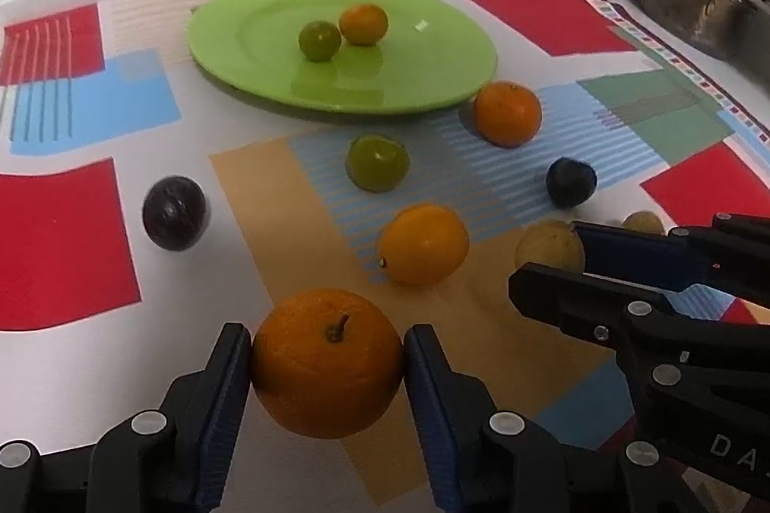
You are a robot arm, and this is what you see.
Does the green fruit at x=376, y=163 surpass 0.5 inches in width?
yep
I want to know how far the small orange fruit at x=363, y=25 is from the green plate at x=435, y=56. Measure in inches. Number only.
2.2
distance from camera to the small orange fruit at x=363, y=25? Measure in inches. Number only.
12.0
